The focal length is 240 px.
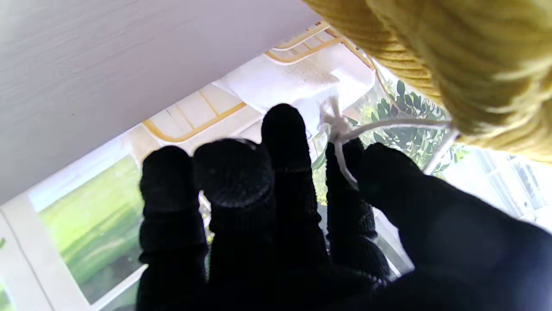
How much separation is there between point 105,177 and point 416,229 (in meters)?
0.473

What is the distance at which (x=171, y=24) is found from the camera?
0.851 feet

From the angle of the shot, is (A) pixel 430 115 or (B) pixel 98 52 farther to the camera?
(A) pixel 430 115

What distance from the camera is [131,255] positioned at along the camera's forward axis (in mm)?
373

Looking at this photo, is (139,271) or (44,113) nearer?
(44,113)

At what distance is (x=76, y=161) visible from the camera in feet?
1.286

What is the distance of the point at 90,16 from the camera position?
0.191 metres

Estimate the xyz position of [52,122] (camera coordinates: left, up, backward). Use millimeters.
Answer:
(268, 36, -272)

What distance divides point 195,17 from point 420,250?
0.315 metres

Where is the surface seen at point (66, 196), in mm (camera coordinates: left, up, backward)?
(351, -70, -380)

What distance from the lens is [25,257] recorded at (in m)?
0.347

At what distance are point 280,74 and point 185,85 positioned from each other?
207mm

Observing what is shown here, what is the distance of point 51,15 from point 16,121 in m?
0.136

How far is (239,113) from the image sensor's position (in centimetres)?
47.6

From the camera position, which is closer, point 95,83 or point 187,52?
point 95,83

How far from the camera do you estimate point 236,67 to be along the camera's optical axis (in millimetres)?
484

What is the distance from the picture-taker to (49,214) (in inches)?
14.54
